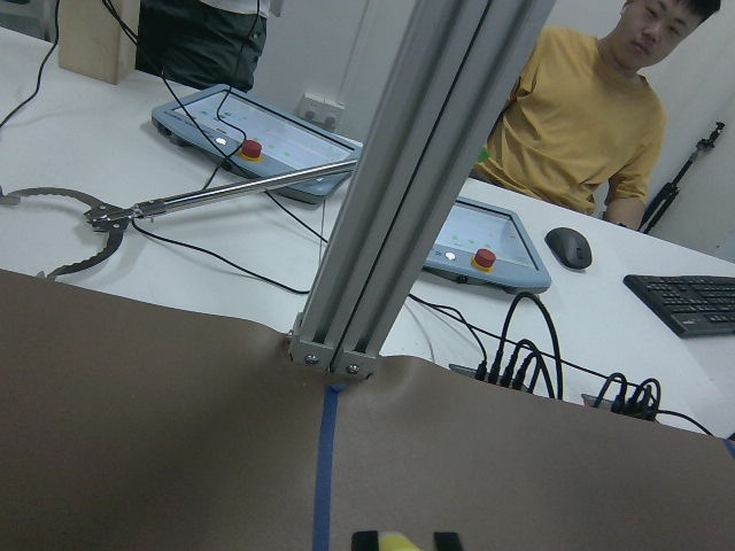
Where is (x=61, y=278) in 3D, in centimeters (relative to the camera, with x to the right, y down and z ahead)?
(-29.4, 0.1, 51.2)

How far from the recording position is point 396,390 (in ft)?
1.23

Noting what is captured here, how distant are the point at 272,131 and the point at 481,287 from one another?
1.383 feet

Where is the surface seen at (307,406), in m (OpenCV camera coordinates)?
(-0.039, 0.083, 0.343)

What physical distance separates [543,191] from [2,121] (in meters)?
1.16

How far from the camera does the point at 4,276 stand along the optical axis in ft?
1.18

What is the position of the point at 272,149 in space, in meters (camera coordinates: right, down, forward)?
(-0.144, -0.195, 0.811)

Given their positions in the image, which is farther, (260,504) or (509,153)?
(509,153)

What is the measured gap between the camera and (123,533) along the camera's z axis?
0.830ft

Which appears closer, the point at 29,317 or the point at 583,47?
the point at 29,317

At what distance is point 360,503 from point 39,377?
0.649 feet

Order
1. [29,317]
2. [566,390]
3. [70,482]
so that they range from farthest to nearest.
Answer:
[566,390] → [29,317] → [70,482]

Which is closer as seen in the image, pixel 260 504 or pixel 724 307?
pixel 260 504

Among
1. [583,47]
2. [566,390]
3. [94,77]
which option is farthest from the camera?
[583,47]

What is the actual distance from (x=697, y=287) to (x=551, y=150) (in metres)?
0.59

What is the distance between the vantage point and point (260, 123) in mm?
869

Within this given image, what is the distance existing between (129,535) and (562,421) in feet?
0.97

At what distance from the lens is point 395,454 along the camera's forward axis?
0.33 metres

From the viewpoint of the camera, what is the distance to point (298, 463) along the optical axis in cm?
30.9

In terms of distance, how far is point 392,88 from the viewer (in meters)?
0.29

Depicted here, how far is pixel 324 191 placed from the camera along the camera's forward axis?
73.0cm

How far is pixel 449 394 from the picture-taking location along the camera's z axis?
38.8 centimetres

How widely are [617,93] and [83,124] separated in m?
1.19
